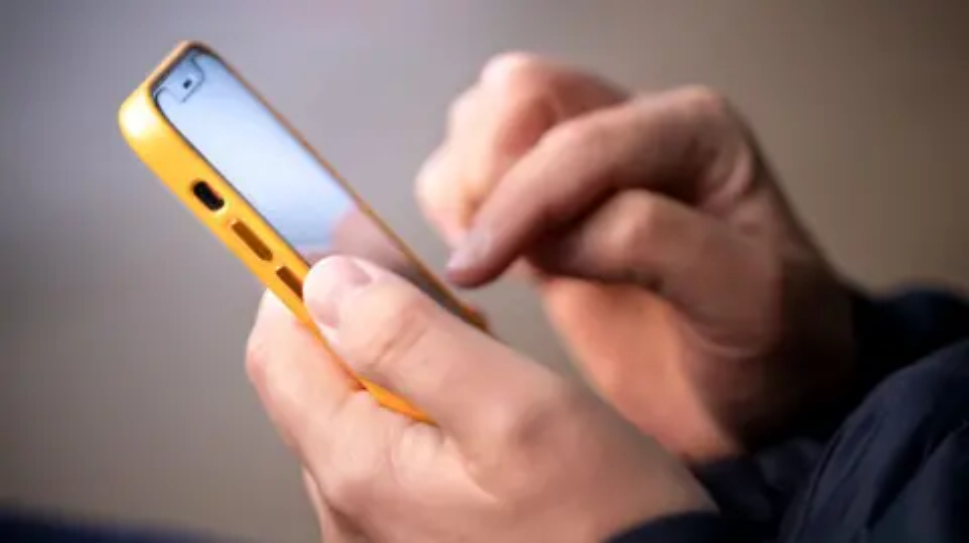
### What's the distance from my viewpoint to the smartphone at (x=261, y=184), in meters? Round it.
approx. 0.52 m

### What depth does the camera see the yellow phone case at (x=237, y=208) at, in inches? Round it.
approx. 20 in

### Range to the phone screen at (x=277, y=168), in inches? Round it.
approx. 21 in

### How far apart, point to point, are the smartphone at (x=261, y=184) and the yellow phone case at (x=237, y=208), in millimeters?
approx. 23 mm

